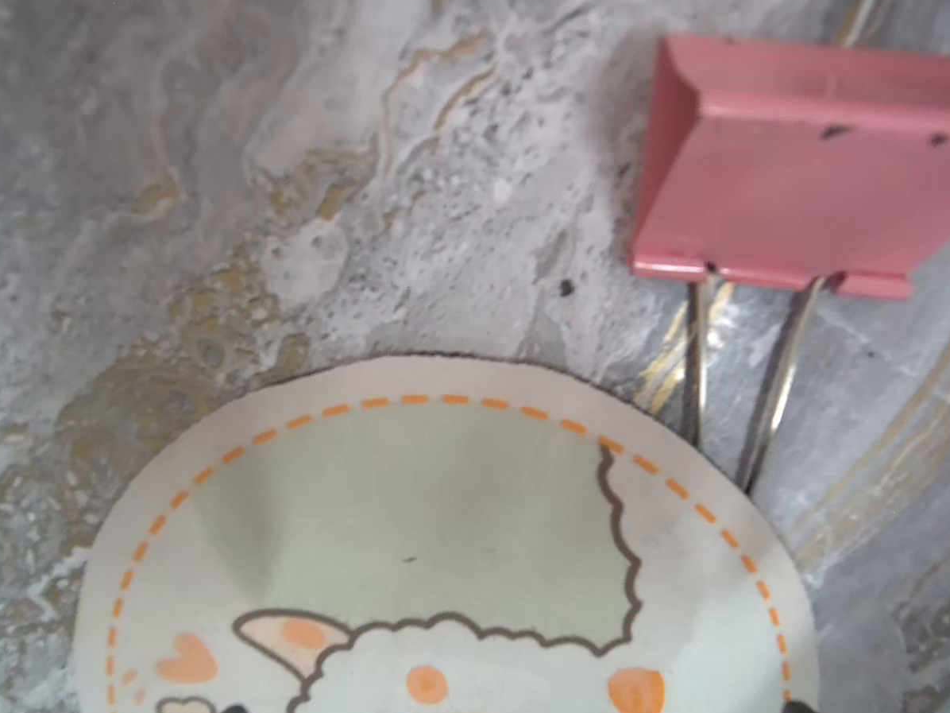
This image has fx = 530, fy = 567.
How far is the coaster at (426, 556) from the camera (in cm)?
12.4
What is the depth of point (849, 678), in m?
0.130
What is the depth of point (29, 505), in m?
0.116
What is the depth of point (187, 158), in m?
0.095
